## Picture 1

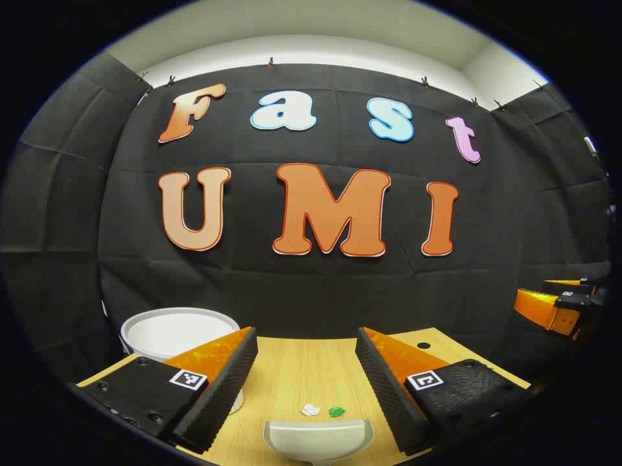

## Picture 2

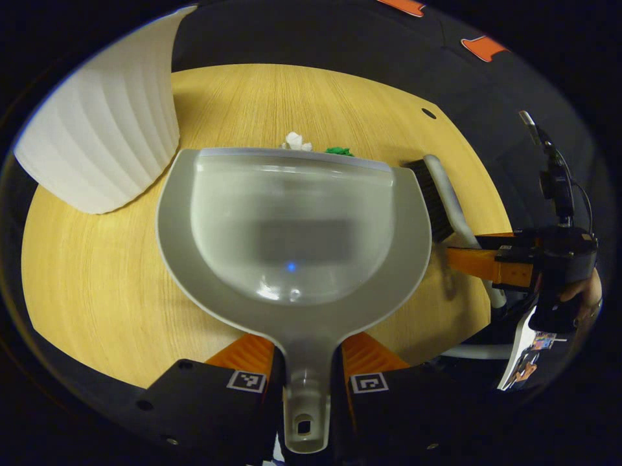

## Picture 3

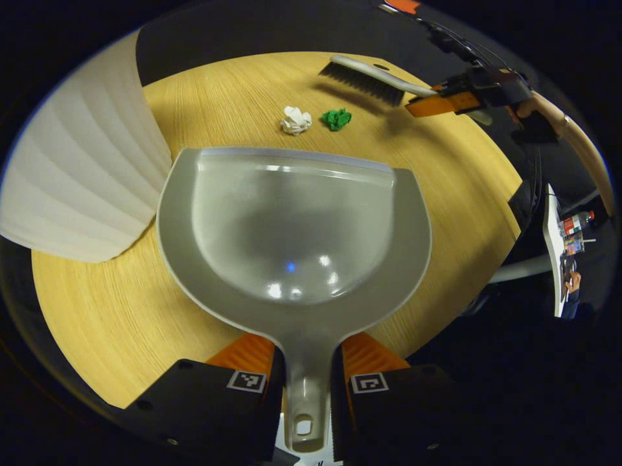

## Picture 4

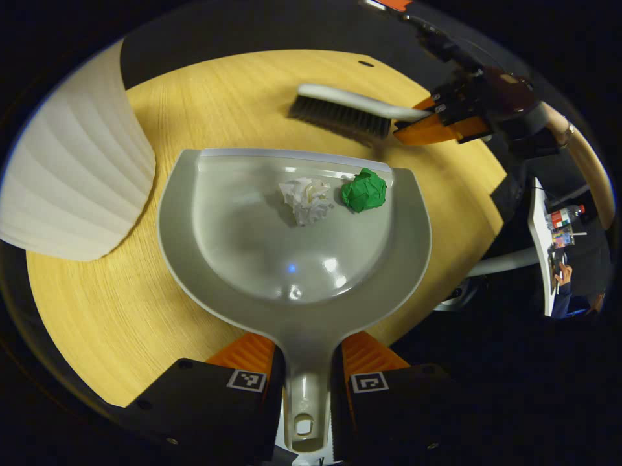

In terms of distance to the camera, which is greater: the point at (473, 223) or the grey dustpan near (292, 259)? the point at (473, 223)
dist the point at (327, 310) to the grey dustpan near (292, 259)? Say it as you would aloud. two inches
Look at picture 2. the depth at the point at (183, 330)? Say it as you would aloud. six inches
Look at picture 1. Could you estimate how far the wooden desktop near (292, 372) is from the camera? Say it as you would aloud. fifteen inches
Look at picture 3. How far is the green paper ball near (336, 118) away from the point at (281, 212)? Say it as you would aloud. seven inches
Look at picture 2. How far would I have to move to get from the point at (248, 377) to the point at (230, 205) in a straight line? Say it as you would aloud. five inches
